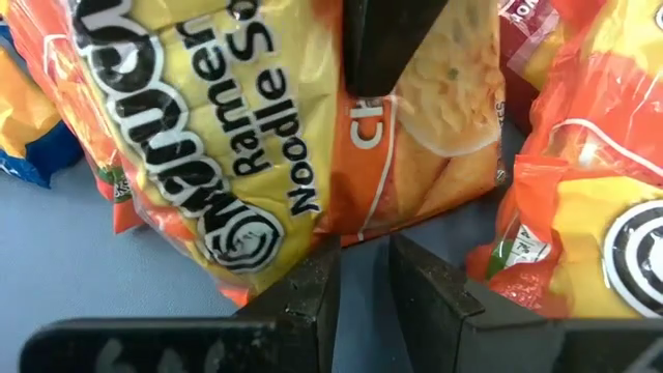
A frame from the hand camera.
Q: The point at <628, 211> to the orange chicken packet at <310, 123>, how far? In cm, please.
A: 7.1 cm
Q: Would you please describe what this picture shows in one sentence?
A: A dark gripper is close to a yellow and orange packet of ramen noodle soup, with other colourful packets around it on a blue-grey surface.
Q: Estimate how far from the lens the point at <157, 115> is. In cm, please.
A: 6.5 cm
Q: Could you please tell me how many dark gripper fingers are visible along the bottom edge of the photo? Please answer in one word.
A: Two
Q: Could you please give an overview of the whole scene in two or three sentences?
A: Several shiny food packets, mostly orange, red and yellow, lie on a plain blue-grey surface. Parts of a black gripper reach in from the bottom and top of the view. A packet with large black lettering on yellow is closest to the camera, and part of a blue and orange packet shows at the left edge.
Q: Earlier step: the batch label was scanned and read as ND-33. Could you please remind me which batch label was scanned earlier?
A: Batch label ND-33
